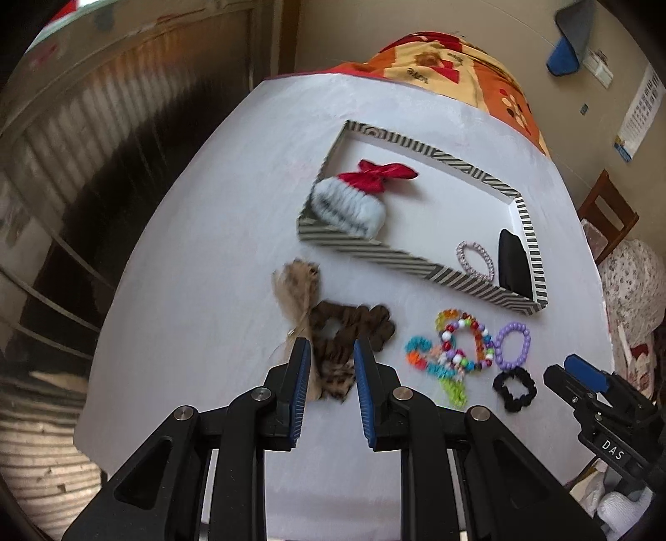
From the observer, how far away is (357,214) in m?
0.257

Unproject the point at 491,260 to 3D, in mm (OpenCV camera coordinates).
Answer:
(212, -25, 296)

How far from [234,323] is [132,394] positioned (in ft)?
0.440

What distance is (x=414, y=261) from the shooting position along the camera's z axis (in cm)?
24.8

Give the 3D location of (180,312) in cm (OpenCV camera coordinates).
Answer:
(-14.9, 3.3, 21.7)

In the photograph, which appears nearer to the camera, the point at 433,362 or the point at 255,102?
the point at 433,362

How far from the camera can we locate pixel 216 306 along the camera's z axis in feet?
0.742

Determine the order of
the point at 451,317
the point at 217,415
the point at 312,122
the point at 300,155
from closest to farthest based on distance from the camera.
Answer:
the point at 217,415
the point at 451,317
the point at 300,155
the point at 312,122

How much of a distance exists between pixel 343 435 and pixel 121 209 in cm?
43.4

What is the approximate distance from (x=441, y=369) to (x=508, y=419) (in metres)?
0.125

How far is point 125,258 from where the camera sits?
328 mm

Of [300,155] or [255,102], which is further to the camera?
[255,102]

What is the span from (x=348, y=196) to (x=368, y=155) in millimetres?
145

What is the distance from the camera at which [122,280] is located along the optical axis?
215 millimetres

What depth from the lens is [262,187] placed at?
298 millimetres

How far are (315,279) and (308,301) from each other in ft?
0.115

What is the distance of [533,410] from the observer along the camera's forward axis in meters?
0.221

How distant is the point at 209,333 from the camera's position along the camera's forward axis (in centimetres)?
21.4

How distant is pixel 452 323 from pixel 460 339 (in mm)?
25

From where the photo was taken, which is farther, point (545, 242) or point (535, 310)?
point (545, 242)

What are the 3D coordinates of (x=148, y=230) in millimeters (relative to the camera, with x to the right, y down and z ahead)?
(-221, -59, 245)

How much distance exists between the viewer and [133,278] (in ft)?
0.719

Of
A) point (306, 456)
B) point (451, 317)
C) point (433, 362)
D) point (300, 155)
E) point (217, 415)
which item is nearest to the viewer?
point (217, 415)
